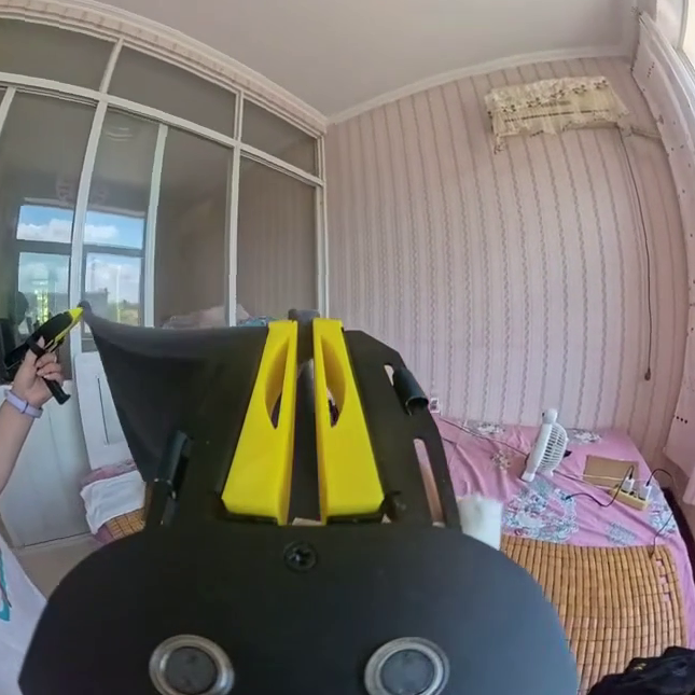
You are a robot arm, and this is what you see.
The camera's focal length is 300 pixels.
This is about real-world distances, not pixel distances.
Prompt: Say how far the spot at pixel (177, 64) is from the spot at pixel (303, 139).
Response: approximately 122.5 centimetres

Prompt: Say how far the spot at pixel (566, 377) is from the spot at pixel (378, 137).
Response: approximately 219.8 centimetres

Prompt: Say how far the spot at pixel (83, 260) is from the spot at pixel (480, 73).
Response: approximately 287.6 centimetres

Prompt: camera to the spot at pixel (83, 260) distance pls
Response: approximately 110.2 centimetres

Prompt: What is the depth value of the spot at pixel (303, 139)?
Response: approximately 218.3 centimetres

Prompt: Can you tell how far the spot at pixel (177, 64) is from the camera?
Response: approximately 117.4 centimetres

